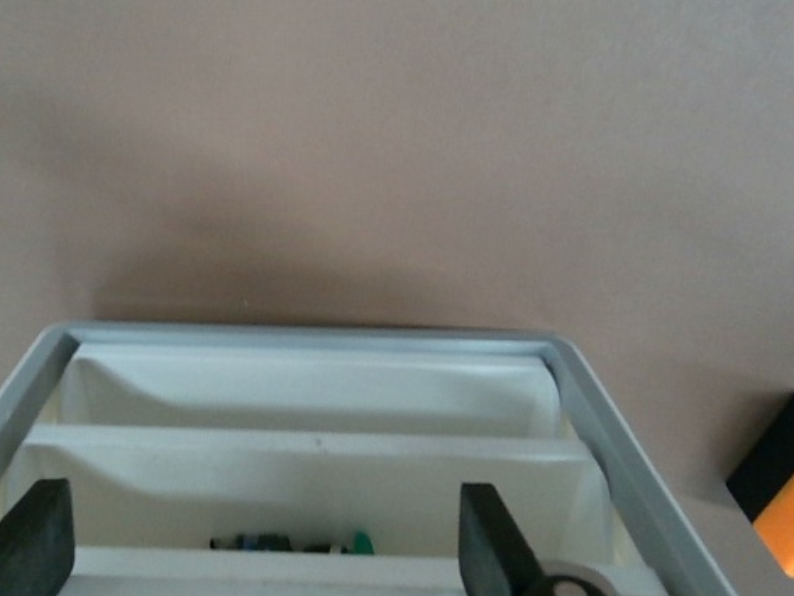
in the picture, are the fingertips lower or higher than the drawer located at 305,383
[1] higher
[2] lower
2
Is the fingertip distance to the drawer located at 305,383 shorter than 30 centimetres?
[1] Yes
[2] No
1
